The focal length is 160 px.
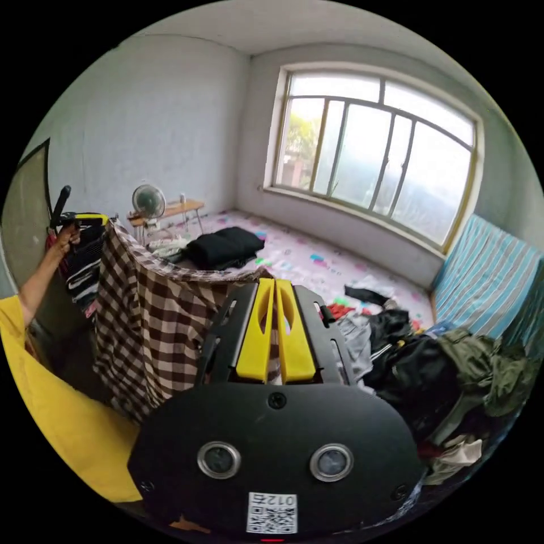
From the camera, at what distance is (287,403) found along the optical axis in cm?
4.2

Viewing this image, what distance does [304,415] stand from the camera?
39 millimetres

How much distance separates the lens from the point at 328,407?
0.133ft

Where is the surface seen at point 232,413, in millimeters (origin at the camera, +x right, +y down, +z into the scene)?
(-13, 44, 39)

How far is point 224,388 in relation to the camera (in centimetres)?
4.6

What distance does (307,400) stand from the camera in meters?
0.043

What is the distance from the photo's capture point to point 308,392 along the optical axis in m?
0.046

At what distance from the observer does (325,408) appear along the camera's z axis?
40mm

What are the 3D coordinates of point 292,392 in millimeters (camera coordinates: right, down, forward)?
(7, 40, 46)

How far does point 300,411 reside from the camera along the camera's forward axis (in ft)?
0.132

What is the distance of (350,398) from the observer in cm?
4.2
